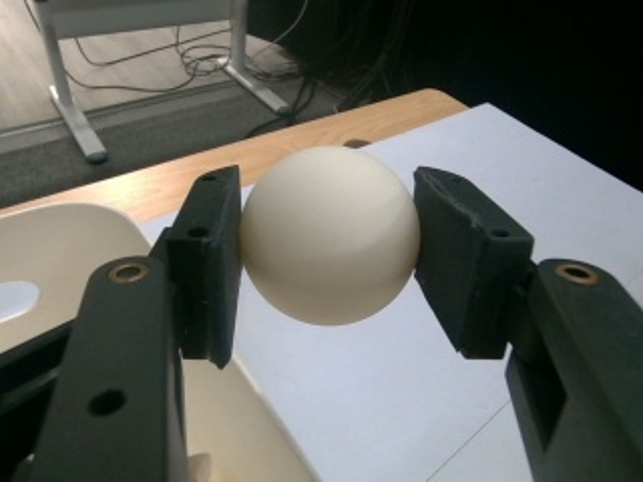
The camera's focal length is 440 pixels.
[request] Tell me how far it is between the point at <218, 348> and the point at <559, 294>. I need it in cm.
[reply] 6.3
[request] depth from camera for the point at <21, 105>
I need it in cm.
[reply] 165.3
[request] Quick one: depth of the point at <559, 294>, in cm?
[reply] 7.3
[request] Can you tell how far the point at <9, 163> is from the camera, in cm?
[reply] 141.2
